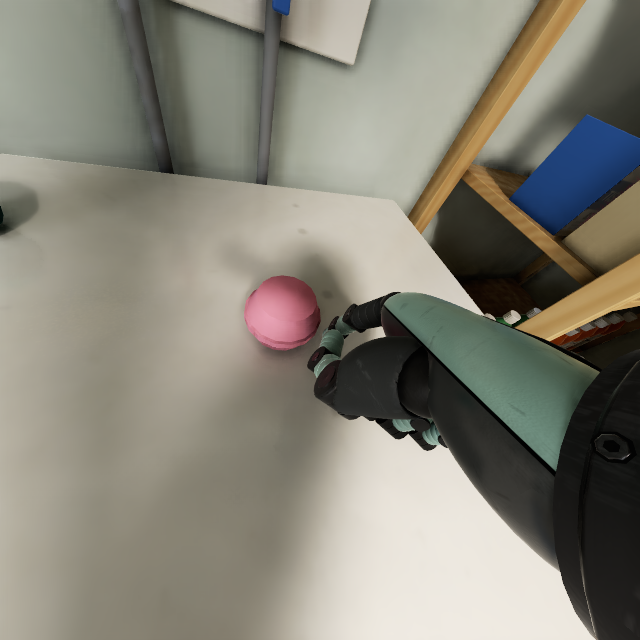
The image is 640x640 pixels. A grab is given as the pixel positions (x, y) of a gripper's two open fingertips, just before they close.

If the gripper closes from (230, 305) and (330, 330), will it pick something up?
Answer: Yes

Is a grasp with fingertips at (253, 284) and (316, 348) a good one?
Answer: Yes

